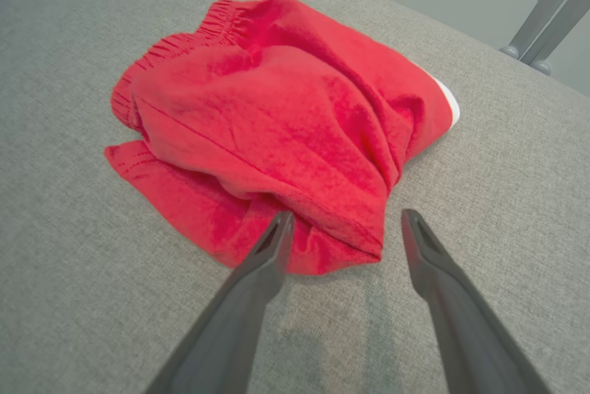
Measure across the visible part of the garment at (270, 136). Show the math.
Actual span ~ 14.6 cm
Opposite edges: (135, 62), (385, 199)
Span in pixels = sqrt((385 - 135)**2 + (199 - 62)**2) = 285 px
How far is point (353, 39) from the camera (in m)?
0.158
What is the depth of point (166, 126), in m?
0.111
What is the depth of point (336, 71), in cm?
12.1
